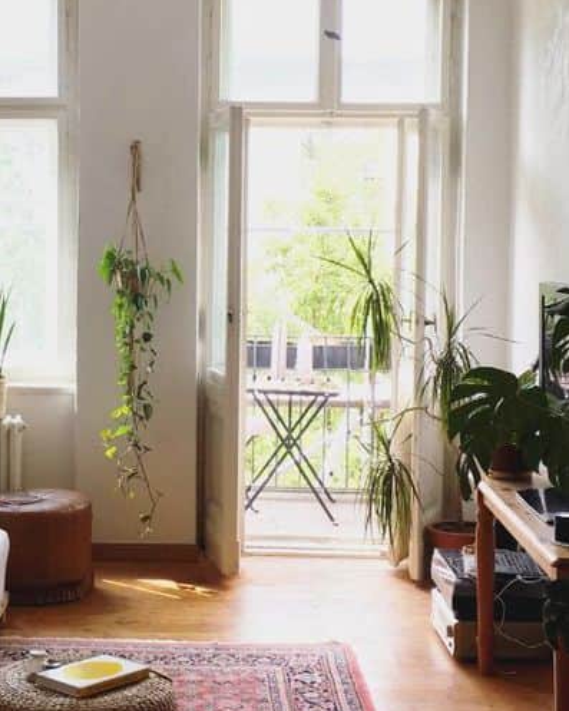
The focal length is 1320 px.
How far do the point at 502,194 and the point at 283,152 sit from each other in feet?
4.12

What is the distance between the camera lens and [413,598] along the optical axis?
5808 millimetres

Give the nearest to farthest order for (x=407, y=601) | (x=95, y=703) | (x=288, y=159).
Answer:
(x=95, y=703) → (x=407, y=601) → (x=288, y=159)

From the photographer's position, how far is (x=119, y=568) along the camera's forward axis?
6.10 meters

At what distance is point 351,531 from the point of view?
7.31 metres

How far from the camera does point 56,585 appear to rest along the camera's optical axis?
5.47m

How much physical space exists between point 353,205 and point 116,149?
5.11ft

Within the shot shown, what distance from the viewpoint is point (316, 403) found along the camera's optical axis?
7.41 metres

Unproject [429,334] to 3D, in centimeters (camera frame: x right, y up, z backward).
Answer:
(67, 10, -627)

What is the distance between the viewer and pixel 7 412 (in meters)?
6.26

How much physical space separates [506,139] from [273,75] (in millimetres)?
1141

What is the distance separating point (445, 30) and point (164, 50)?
4.36ft

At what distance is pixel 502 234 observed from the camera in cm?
619

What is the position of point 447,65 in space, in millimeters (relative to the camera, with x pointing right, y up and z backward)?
(765, 1368, -6314)

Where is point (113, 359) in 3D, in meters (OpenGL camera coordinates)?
(-0.80, -0.02, -6.16)

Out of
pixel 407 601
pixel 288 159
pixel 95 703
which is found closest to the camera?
pixel 95 703

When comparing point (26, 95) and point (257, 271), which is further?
point (257, 271)

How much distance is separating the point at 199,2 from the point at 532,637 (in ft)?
10.5

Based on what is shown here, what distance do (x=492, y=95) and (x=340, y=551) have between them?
2.28 meters

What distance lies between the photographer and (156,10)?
6092 mm

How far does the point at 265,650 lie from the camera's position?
4.97 meters

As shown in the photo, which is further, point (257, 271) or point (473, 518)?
point (257, 271)

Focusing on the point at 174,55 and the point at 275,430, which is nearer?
the point at 174,55
